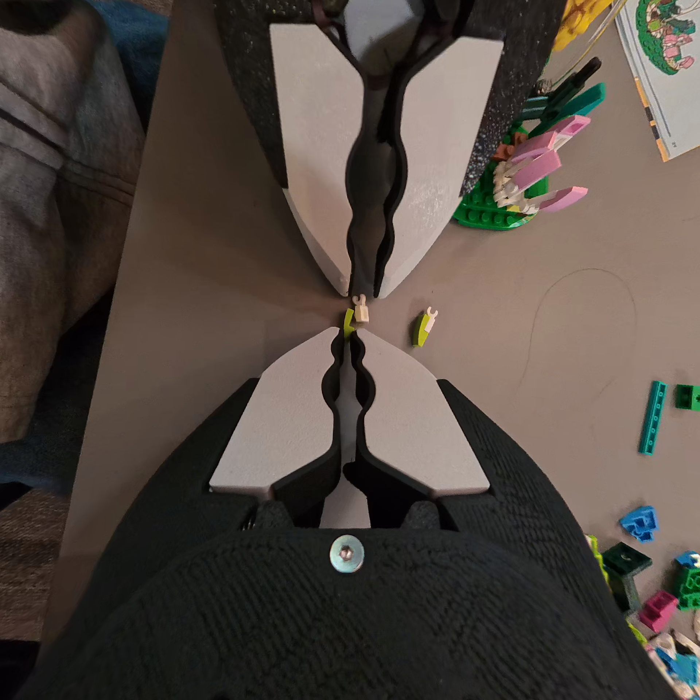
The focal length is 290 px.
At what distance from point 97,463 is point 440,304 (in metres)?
0.180

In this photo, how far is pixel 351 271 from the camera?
0.129 meters

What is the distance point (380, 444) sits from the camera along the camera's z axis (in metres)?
0.074

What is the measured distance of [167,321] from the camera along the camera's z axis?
0.134m

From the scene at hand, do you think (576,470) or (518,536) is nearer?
(518,536)

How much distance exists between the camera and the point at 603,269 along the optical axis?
186 millimetres

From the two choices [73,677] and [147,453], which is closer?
[73,677]

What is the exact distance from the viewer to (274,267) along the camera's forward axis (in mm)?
144

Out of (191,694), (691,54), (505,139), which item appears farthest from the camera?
(691,54)

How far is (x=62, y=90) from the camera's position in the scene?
12.2cm

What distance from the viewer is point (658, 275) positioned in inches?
7.68

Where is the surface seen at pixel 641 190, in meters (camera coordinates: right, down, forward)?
(0.191, -0.104, 0.193)

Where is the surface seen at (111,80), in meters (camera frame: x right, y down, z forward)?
(-0.154, -0.174, 0.190)

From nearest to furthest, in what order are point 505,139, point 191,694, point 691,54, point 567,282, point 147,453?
point 191,694, point 147,453, point 505,139, point 567,282, point 691,54

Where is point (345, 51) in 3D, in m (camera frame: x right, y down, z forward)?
(-0.001, -0.086, 0.084)

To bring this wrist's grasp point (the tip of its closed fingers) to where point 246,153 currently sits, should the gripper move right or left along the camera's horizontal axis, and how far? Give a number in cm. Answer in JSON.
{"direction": "left", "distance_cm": 5.0}

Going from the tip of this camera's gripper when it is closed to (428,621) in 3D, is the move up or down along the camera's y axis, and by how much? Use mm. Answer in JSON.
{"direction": "down", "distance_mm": 48}

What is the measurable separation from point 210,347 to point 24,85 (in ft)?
0.363

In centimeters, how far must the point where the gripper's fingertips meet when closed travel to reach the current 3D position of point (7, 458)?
27.7

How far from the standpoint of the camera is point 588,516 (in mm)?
181

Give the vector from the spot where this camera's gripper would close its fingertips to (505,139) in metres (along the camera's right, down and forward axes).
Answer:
(0.084, -0.105, 0.013)

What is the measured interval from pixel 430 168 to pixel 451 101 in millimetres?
18

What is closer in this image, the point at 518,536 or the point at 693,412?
the point at 518,536

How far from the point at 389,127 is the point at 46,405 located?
0.284 metres

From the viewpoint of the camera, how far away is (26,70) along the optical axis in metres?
0.105

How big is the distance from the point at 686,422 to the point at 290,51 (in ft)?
0.988
